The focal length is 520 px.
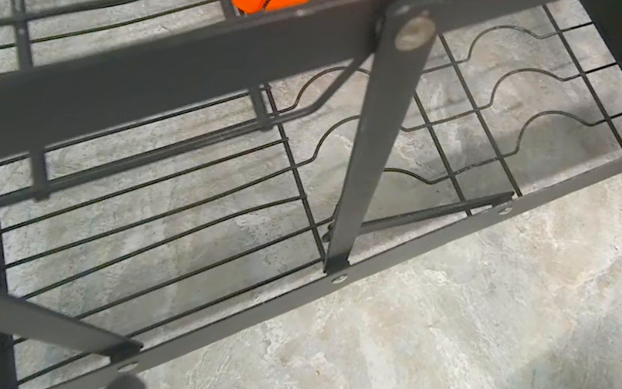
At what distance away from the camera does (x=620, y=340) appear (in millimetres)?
312

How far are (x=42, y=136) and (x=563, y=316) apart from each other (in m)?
0.315

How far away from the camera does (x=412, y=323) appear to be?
1.032 ft

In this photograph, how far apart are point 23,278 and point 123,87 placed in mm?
271

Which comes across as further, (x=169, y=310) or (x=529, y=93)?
(x=529, y=93)

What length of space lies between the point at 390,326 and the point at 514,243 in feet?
0.311

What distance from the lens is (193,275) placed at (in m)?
0.319

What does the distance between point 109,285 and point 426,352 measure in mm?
179

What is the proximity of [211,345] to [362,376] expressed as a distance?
3.31 inches

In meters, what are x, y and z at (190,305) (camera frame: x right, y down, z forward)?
(-0.062, 0.054, 0.315)

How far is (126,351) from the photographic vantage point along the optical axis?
0.825 feet

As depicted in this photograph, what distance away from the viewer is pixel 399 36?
0.299ft

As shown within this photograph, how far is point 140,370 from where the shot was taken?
11.39 inches

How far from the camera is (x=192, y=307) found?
314 millimetres

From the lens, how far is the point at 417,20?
0.089 m

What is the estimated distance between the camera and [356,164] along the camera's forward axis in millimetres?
145

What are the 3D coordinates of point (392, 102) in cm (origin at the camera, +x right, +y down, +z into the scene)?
(1.9, -1.9, 11.3)

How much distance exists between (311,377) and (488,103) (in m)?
0.191

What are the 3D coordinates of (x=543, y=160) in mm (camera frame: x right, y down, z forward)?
(166, -22, 345)
